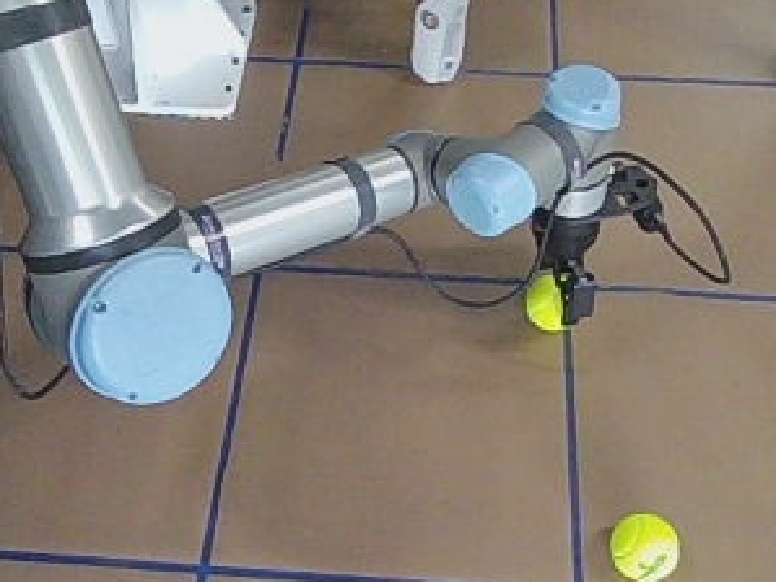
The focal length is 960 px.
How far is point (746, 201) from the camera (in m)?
1.329
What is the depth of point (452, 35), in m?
1.366
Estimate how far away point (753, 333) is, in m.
1.200
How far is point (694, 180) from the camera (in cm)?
134.9
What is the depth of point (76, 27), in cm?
62.8
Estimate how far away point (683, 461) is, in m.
1.099
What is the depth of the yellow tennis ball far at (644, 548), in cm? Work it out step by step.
Real span ≈ 6.7 cm
Endpoints: (611, 548), (678, 548)
Span in the image = 678 - 611 = 67 px
Distance from the camera = focal length · real span / span in the image = 960 · 6.7 / 67 = 96.0 cm
